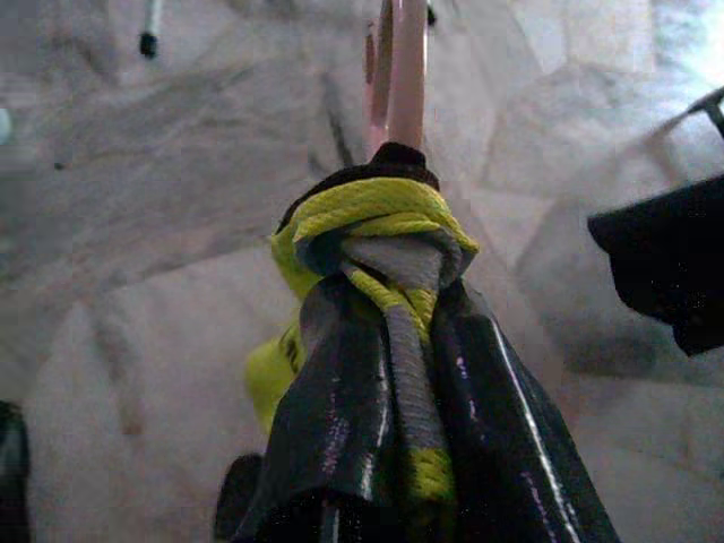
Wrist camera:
Measure how far the spot at pixel [703, 132] and the spot at pixel [36, 281] are from each other.
a: 2547 millimetres
b: 899 millimetres
c: 1272 millimetres
d: 1800 millimetres
Answer: c
I want to know how far the spot at pixel [312, 105] is from the camera.
a: 1334 millimetres
b: 808 millimetres
c: 2202 millimetres
d: 3635 millimetres
Answer: b
What's the spatial distance between the spot at pixel [61, 510] and the spot at pixel [412, 304]?
a: 382 millimetres
b: 731 millimetres
Answer: b
Work out how far the spot at pixel [312, 105] is from the spot at pixel [463, 96].
a: 291 millimetres
b: 139 millimetres
Answer: a
The spot at pixel [36, 281] and the spot at pixel [463, 96]: which is further from the camera?
a: the spot at pixel [36, 281]
b: the spot at pixel [463, 96]
Answer: b
From the camera, how far is the spot at pixel [703, 132]?
a: 4637 millimetres
b: 2120 millimetres
c: 969 millimetres
d: 10143 millimetres
Answer: c
